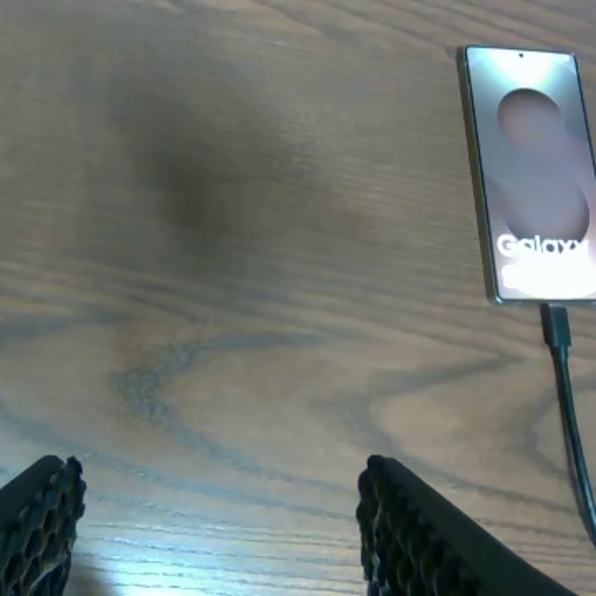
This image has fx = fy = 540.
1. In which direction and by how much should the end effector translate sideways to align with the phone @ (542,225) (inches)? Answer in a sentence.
Lining my fingers up with the phone @ (542,225) takes a sideways move of 7.2 inches right.
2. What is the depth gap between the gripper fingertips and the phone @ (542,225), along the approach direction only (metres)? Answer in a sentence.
Measured along the approach axis, the fingertips are short of the phone @ (542,225) by 0.223 metres.
